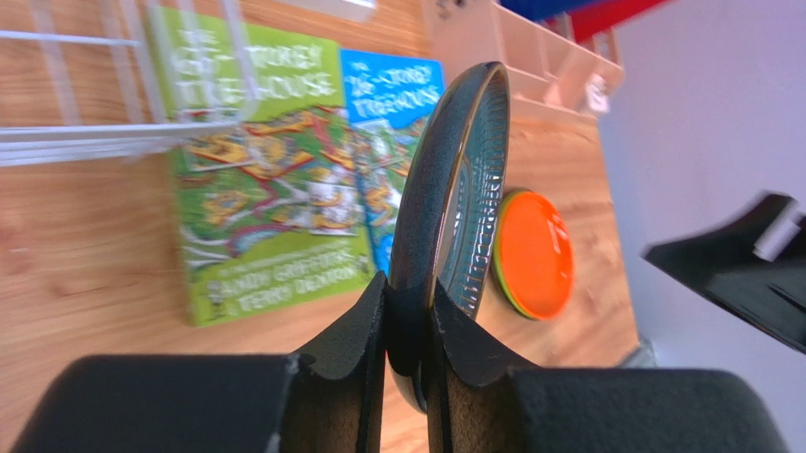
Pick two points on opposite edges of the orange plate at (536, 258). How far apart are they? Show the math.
Physical span ≈ 15.2 cm
Opposite edges: (533, 192), (533, 317)
Span in the image = 317 - 192 = 125 px
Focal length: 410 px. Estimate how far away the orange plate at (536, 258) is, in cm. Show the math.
Distance from the camera = focal length * physical span / span in the image = 410 * 15.2 / 125 = 49.9 cm
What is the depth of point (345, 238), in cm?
31.0
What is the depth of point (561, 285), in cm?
50.7
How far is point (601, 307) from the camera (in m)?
0.64
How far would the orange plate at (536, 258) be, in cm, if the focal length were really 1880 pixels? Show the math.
Distance from the camera = focal length * physical span / span in the image = 1880 * 15.2 / 125 = 228.6 cm
